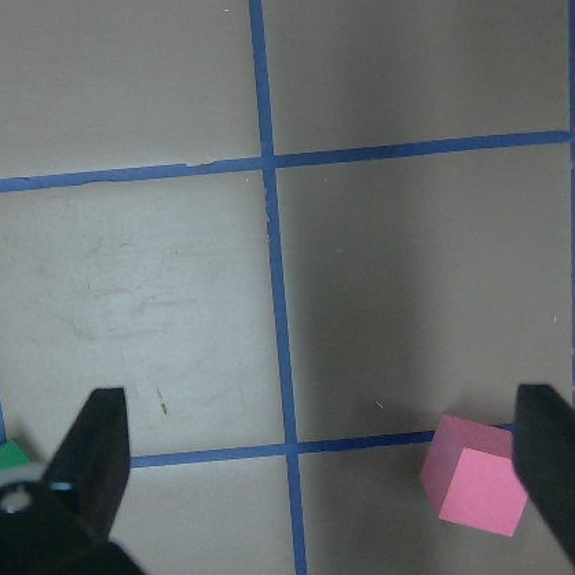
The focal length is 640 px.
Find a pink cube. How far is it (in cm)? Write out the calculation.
Position in the image: (475, 491)
Endpoints: (463, 525), (490, 426)
Span in the image = √((490 − 463)² + (525 − 426)²) = 103 px
Real span ≈ 8.0 cm
Distance from the camera = focal length × real span / span in the image = 640 × 8.0 / 103 = 49.7 cm
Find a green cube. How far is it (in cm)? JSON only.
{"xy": [7, 457], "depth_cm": 52.6}
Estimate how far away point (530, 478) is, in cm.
13.5
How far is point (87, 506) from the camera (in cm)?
11.4
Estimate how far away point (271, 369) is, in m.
0.53
